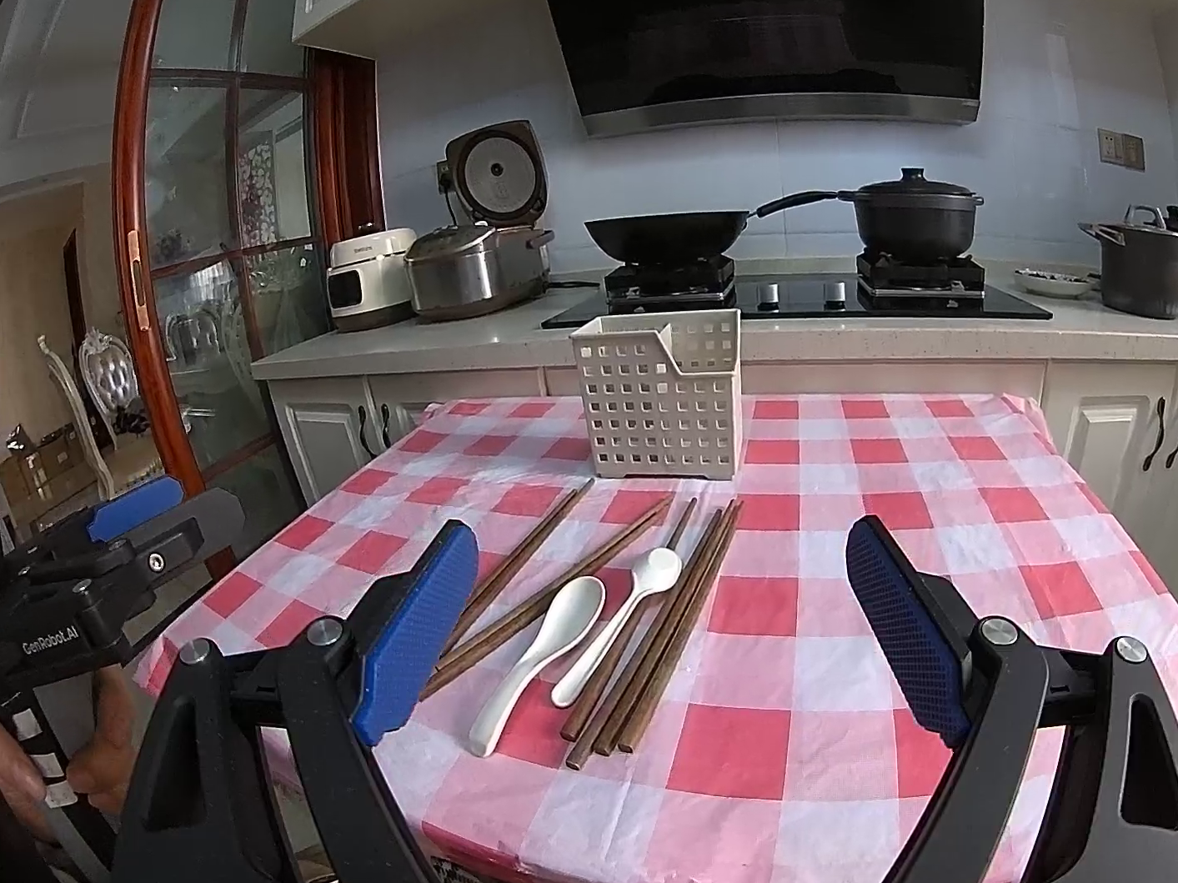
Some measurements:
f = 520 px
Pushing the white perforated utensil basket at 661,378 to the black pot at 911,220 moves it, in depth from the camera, farther
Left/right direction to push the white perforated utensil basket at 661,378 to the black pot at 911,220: right.
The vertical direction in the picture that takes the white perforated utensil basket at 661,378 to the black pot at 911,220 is up.
